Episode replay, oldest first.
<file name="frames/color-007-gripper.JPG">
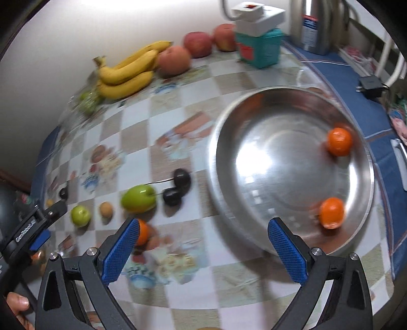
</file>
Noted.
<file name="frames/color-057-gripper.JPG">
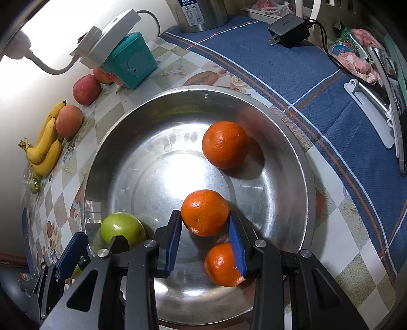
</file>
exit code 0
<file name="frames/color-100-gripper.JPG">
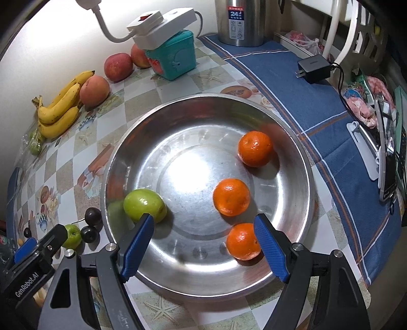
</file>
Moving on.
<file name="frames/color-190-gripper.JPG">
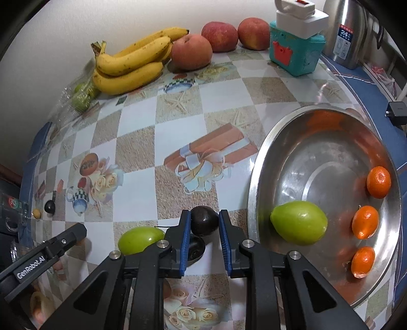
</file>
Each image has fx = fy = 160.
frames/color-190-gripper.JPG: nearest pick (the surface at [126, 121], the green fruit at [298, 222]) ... the green fruit at [298, 222]
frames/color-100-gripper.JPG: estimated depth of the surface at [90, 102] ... 239mm
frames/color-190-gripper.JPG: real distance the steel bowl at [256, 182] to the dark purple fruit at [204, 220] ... 52mm
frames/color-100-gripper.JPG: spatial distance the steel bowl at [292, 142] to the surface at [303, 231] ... 94mm
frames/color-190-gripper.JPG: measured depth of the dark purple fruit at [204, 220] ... 122mm
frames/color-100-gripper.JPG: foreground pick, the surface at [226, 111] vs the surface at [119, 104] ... the surface at [226, 111]
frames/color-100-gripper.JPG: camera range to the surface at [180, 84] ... 243mm
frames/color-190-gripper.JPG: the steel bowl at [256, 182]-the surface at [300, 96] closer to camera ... the steel bowl at [256, 182]
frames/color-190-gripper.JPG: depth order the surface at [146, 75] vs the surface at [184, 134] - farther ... the surface at [146, 75]
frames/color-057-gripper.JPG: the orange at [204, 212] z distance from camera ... 107mm
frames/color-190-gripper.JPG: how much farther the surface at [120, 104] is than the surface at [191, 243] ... 109mm
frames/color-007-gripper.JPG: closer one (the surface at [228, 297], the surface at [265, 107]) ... the surface at [228, 297]
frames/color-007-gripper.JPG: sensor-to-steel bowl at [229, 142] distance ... 192mm
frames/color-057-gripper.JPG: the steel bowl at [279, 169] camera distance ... 117mm
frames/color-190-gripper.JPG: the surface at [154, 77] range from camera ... 228mm
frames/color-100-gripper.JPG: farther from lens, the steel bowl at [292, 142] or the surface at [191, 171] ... the surface at [191, 171]
